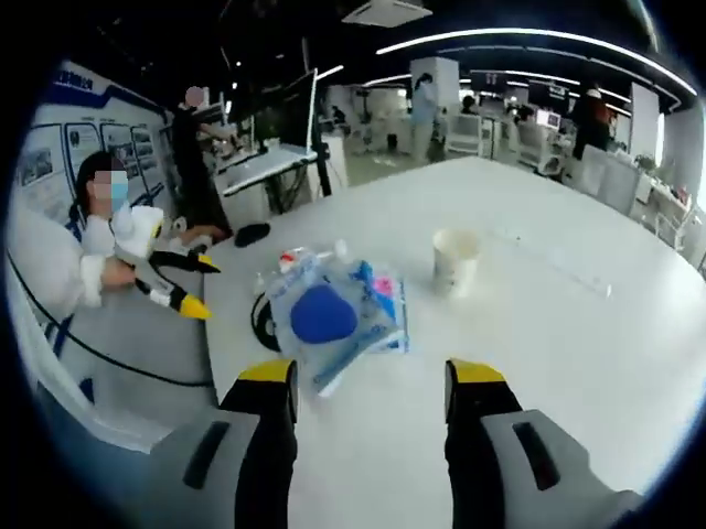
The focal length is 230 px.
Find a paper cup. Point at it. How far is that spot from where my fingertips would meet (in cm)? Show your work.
Where the fingertips would meet: pixel (385, 353), depth: about 12.8 cm
Paper cup: pixel (457, 247), depth: about 32.1 cm
Ahead = object depth - fingertip depth = 32.1 - 12.8 = 19.3 cm
Right of the fingertips: about 12.1 cm
Down from the fingertips: about -7.1 cm
Straight-line distance = sqrt(ahead^2 + right^2 + down^2) = sqrt(19.3^2 + 12.1^2 + (-7.1)^2) = 23.9 cm
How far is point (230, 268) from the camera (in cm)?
45.8
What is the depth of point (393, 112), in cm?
404.7
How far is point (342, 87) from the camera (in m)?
3.980
